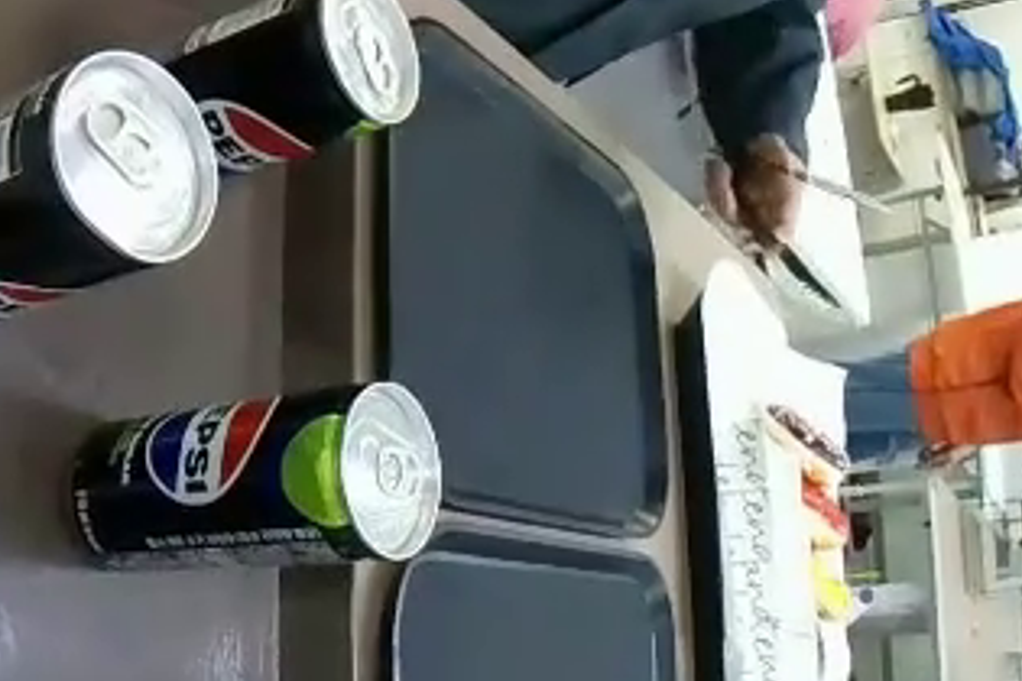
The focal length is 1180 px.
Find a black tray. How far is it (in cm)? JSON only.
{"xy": [517, 277], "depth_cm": 67.8}
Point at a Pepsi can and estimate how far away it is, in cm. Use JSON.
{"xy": [303, 72], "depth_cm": 34.1}
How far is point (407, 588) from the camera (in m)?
0.55
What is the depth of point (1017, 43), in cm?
423.6
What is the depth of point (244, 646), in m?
0.44
